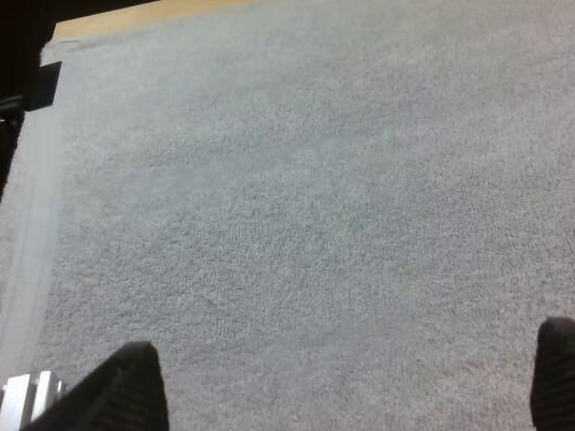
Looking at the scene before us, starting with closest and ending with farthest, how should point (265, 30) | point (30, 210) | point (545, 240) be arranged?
point (545, 240) → point (30, 210) → point (265, 30)

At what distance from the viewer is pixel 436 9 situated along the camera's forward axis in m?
0.573

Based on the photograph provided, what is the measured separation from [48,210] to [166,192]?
3.56 inches

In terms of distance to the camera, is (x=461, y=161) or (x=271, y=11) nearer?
(x=461, y=161)

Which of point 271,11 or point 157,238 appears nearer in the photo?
point 157,238

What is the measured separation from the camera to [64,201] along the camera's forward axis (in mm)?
496

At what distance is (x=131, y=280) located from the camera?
0.427 metres

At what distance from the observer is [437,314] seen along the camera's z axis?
0.361m

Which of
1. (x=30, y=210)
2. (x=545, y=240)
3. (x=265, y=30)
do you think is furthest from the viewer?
(x=265, y=30)

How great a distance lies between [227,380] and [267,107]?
0.795ft

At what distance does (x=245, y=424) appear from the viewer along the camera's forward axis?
0.340 meters

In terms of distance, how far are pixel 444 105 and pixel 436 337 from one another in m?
0.201

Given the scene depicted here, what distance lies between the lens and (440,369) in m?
0.338

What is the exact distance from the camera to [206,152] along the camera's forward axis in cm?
50.1

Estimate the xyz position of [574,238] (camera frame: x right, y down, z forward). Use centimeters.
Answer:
(16.8, 1.3, 37.9)

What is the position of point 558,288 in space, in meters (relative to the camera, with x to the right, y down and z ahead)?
(0.149, 0.041, 0.357)

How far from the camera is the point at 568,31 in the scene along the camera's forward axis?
20.24 inches

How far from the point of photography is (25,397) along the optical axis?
1.200ft

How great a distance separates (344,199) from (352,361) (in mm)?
125

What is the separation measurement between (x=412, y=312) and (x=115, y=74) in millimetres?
375

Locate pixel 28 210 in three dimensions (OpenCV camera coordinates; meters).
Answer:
(-0.192, -0.003, 0.497)

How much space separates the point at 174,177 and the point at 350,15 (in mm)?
233
